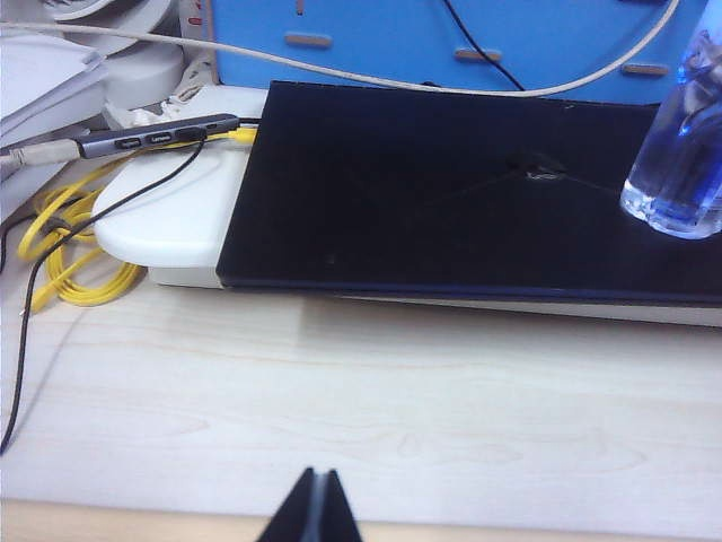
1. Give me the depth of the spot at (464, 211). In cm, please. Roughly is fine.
I'd say 29 cm.
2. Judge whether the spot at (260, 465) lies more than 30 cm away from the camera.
Nope.
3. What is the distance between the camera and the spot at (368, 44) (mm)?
455 mm from the camera.
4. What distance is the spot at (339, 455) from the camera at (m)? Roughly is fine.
About 0.26 m.
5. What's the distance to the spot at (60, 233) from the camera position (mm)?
Its depth is about 352 mm.
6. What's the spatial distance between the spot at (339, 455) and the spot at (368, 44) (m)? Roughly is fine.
Straight line: 0.35 m.
